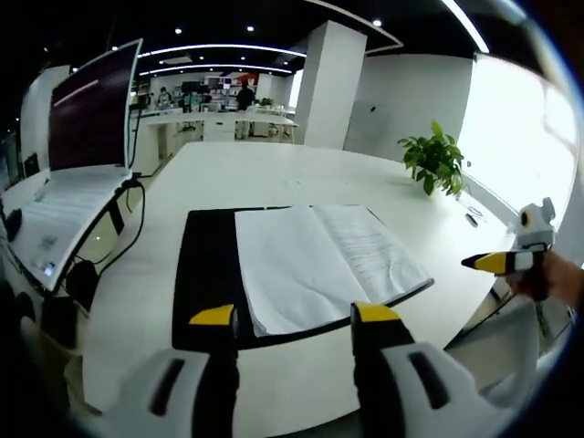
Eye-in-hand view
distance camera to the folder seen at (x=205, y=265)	29.6 cm.
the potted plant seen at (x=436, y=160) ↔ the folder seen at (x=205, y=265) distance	98.9 cm.
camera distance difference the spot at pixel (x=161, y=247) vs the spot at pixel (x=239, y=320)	7.5 cm.
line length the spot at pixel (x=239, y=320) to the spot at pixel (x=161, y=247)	21.1 cm.
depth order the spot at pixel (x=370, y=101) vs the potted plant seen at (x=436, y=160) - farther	The spot at pixel (x=370, y=101).
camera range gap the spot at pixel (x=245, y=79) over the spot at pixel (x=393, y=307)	509.0 cm.
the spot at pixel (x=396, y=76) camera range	230.7 cm.
